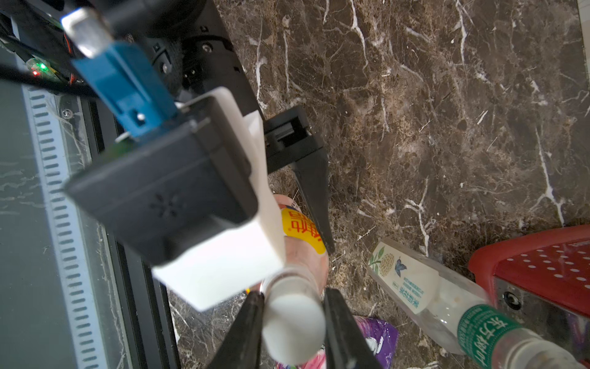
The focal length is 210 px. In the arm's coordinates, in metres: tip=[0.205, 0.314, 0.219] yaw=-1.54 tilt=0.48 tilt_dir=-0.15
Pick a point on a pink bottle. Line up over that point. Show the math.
Pink bottle: pixel (293, 322)
Where the gripper would land: (295, 301)
Offset right in the picture ≈ -0.002 m
Offset up in the picture ≈ -0.003 m
Picture right, in the arm's axes = (cos(yaw), sin(yaw)) = (cos(-1.54), sin(-1.54)) = (0.031, -1.000)
Picture up, in the arm's axes = (-sin(yaw), cos(yaw)) = (1.000, 0.031)
Move = offset right * picture right + offset up * picture up = -0.002 * (0.031, -1.000) + (-0.003) * (1.000, 0.031) = (-0.003, 0.002) m
Target = tip + move = (0.205, 0.314) + (-0.003, 0.002) = (0.202, 0.316) m
Length of the move = sqrt((-0.003)^2 + 0.002^2) = 0.004 m
Already lined up (within 0.02 m)? 0.004 < 0.02, so yes
